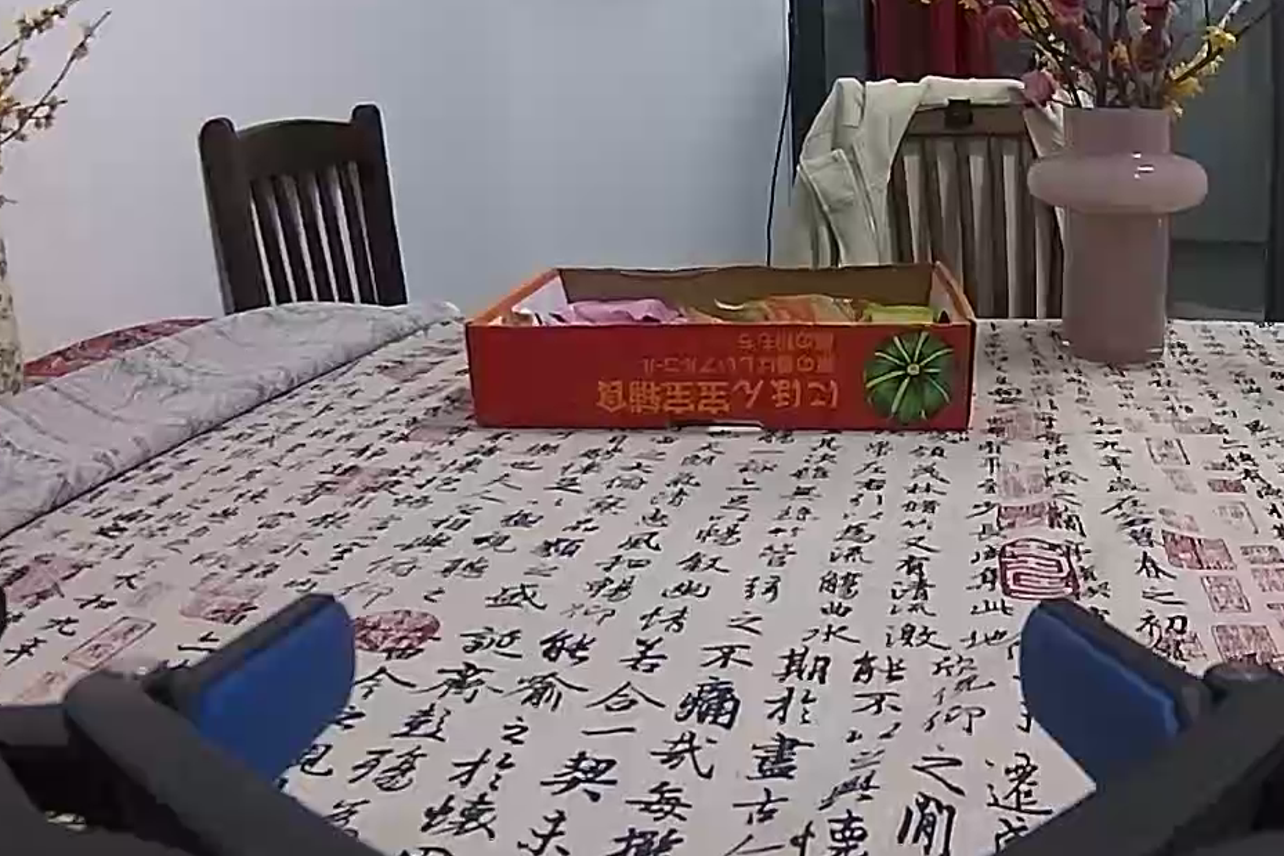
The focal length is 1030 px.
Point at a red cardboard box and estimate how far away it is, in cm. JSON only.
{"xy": [774, 372], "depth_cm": 63.6}
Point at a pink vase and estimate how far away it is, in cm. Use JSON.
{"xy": [1113, 180], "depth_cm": 72.9}
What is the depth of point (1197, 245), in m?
2.381
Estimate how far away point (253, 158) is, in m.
1.241
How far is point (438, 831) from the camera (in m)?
0.287
